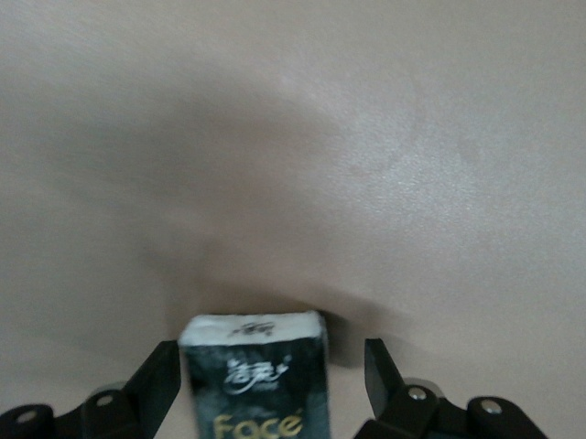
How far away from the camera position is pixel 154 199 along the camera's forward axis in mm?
136

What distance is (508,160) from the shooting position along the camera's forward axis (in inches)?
5.43

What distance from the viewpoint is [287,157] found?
0.135m

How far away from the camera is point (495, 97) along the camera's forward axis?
0.133 metres

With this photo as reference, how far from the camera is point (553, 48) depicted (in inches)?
5.13

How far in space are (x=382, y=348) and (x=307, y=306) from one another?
34 millimetres

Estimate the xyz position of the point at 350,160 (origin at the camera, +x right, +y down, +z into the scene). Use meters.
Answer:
(0.021, -0.023, 0.136)

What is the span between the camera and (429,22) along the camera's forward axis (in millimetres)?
127

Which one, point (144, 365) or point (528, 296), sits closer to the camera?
point (144, 365)

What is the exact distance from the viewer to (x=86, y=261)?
14.0 cm

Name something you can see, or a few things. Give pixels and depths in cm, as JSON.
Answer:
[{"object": "black printed packet", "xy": [254, 377], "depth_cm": 12.2}]

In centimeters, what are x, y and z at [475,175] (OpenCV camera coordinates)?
(7.1, -1.8, 13.9)

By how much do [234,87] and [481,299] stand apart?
0.132 metres

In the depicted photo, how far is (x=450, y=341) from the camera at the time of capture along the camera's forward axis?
0.152m

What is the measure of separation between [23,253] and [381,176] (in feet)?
0.473

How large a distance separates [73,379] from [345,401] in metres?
0.118
